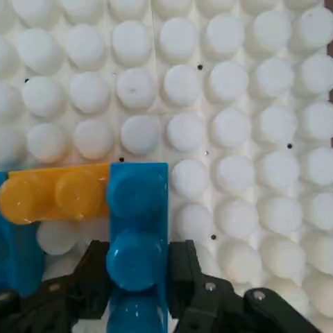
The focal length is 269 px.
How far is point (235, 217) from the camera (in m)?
0.185
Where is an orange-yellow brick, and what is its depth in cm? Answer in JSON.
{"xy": [55, 194], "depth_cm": 14.1}
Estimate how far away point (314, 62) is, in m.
0.182
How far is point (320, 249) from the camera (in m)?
0.188
